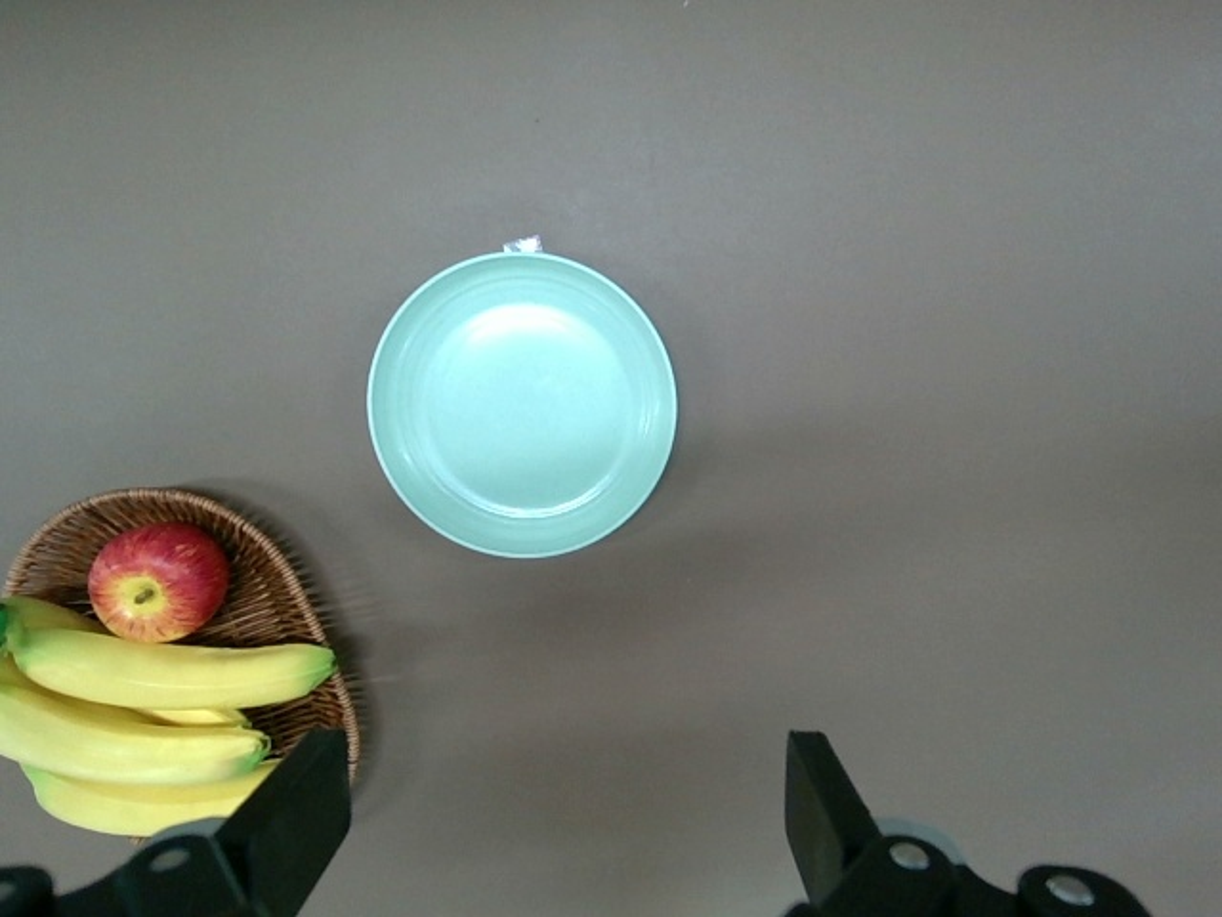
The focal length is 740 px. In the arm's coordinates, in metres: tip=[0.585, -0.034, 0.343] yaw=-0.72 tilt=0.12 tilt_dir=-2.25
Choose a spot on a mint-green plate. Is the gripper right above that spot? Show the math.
Mint-green plate: at (524, 405)
Going straight down, the gripper lands at: (598, 453)
Offset right in the image ≈ -0.049 m
Offset up in the image ≈ 0.033 m
Image right, in the arm's axes = (cos(yaw), sin(yaw)) = (cos(-0.72), sin(-0.72)) = (0.752, -0.659)
Image up, in the arm's axes = (-sin(yaw), cos(yaw)) = (0.659, 0.752)
Move = offset right * image right + offset up * image up = -0.049 * (0.752, -0.659) + 0.033 * (0.659, 0.752) = (-0.015, 0.057) m
Goal = tip + move = (0.585, -0.034) + (-0.015, 0.057) = (0.570, 0.023) m
Distance to move = sqrt((-0.015)^2 + 0.057^2) = 0.059 m
Lined up (within 0.02 m)? 0.059 >= 0.02, so no
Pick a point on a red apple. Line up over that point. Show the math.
Red apple: at (159, 577)
Going straight down, the gripper lands at: (598, 453)
Offset right in the image ≈ -0.267 m
Offset up in the image ≈ -0.058 m
Image right, in the arm's axes = (cos(yaw), sin(yaw)) = (cos(-0.72), sin(-0.72)) = (0.752, -0.659)
Image up, in the arm's axes = (-sin(yaw), cos(yaw)) = (0.659, 0.752)
Move = offset right * image right + offset up * image up = -0.267 * (0.752, -0.659) + (-0.058) * (0.659, 0.752) = (-0.239, 0.132) m
Goal = tip + move = (0.585, -0.034) + (-0.239, 0.132) = (0.346, 0.098) m
Distance to move = sqrt((-0.239)^2 + 0.132^2) = 0.273 m
Lined up to begin with (within 0.02 m)? 0.273 >= 0.02, so no
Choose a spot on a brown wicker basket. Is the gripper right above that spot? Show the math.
Brown wicker basket: at (270, 610)
Going straight down, the gripper lands at: (598, 453)
Offset right in the image ≈ -0.231 m
Offset up in the image ≈ -0.104 m
Image right, in the arm's axes = (cos(yaw), sin(yaw)) = (cos(-0.72), sin(-0.72)) = (0.752, -0.659)
Image up, in the arm's axes = (-sin(yaw), cos(yaw)) = (0.659, 0.752)
Move = offset right * image right + offset up * image up = -0.231 * (0.752, -0.659) + (-0.104) * (0.659, 0.752) = (-0.242, 0.074) m
Goal = tip + move = (0.585, -0.034) + (-0.242, 0.074) = (0.343, 0.040) m
Distance to move = sqrt((-0.242)^2 + 0.074^2) = 0.253 m
Lined up (within 0.02 m)? 0.253 >= 0.02, so no
